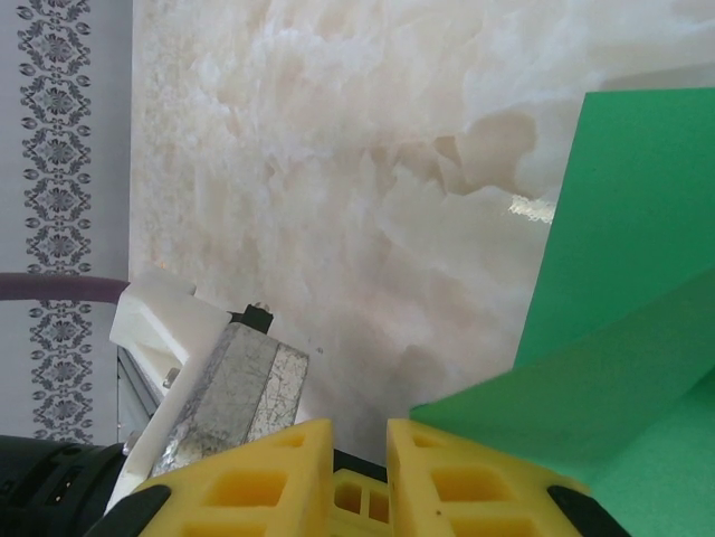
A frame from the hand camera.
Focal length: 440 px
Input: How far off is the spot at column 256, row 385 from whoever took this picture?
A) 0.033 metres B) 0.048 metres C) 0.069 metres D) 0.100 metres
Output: D)
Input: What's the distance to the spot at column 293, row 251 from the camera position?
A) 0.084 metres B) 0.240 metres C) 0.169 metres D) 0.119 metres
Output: B)
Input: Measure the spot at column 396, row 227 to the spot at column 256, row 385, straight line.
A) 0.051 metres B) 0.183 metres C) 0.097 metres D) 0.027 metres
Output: C)
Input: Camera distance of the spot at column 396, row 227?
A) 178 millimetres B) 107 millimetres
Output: A)
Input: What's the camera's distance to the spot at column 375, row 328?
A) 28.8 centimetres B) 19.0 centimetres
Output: B)
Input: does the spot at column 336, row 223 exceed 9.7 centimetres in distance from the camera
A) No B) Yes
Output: B)
